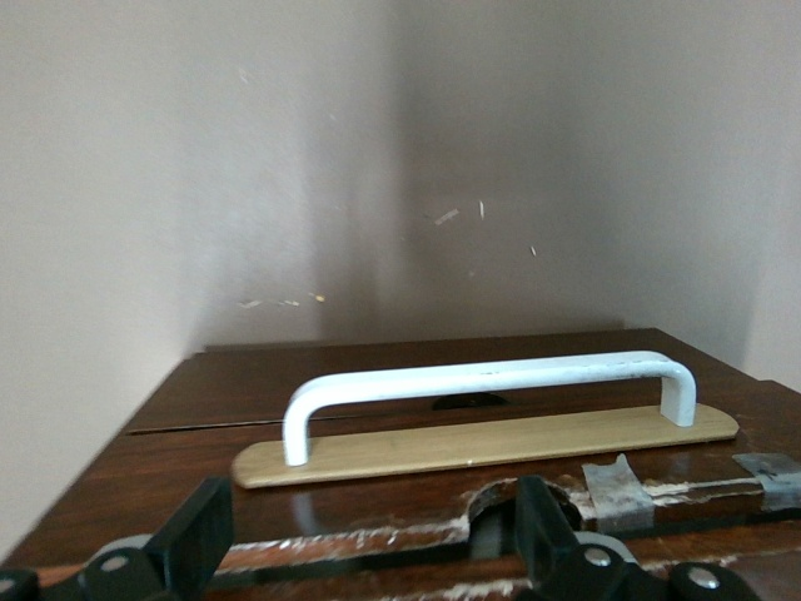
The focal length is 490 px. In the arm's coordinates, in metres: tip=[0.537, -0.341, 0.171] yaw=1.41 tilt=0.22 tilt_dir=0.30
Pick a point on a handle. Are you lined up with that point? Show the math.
Handle: pixel (388, 385)
Spot straight below the gripper: (371, 455)
Error right in the image: about 0.008 m
Error up in the image: about 0.028 m
Image right, in the arm's axes = (cos(yaw), sin(yaw)) = (cos(1.41), sin(1.41)) = (0.160, 0.987)
Image up, in the arm's axes = (-sin(yaw), cos(yaw)) = (-0.987, 0.160)
Move = error right * image right + error up * image up = 0.008 * (0.160, 0.987) + 0.028 * (-0.987, 0.160) = (-0.026, 0.012) m
Goal = tip + move = (0.537, -0.341) + (-0.026, 0.012) = (0.511, -0.329) m
Distance to move = sqrt((-0.026)^2 + 0.012^2) = 0.029 m
Lined up (within 0.02 m)? 0.029 >= 0.02, so no
